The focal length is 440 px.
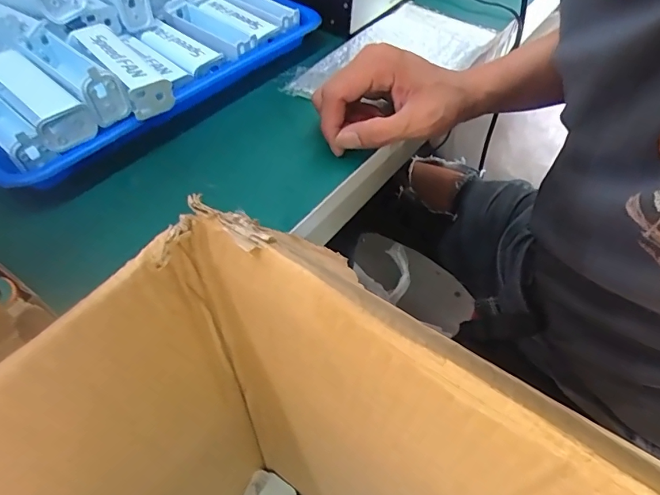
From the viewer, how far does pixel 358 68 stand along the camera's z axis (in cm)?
32.1

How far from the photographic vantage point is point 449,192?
65.3 centimetres

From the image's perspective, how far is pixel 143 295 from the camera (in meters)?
0.16

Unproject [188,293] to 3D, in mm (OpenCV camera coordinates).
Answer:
(-61, 20, 191)

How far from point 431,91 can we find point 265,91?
16.0 cm

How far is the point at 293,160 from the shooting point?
1.238 feet

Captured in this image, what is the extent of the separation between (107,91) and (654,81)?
1.051ft

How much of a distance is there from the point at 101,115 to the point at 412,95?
22.5 centimetres

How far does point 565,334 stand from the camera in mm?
388

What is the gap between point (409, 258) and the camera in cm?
116.0

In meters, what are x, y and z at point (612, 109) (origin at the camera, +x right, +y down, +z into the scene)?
(0.149, -0.073, 0.233)

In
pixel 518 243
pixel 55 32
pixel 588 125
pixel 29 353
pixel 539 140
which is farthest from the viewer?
pixel 539 140

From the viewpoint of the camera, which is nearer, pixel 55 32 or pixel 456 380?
pixel 456 380

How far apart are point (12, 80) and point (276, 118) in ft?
0.69

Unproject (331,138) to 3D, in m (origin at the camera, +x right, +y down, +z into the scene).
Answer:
(0.001, -0.084, 0.338)

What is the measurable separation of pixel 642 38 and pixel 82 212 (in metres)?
0.35

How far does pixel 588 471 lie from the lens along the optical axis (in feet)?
0.40

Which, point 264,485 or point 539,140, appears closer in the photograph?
point 264,485

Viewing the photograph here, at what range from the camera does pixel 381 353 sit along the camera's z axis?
0.15 m

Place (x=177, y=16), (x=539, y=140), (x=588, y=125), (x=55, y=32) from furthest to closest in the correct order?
(x=539, y=140)
(x=177, y=16)
(x=55, y=32)
(x=588, y=125)

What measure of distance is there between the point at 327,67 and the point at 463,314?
2.803 ft

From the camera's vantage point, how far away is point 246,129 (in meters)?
0.39

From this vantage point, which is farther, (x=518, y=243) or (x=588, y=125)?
(x=518, y=243)
